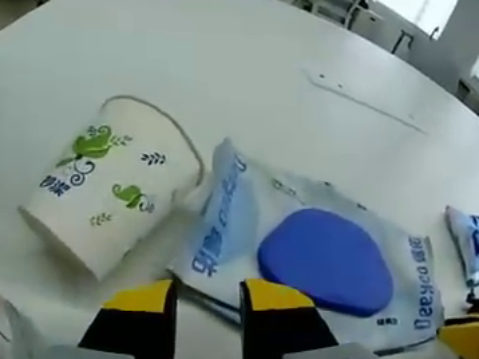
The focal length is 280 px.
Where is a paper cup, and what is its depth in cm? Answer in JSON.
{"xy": [115, 181], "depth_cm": 11.4}
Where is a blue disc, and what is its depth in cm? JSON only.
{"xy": [317, 253], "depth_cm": 16.7}
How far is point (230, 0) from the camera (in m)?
0.617
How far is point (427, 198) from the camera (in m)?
0.275
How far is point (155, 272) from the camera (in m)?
0.147
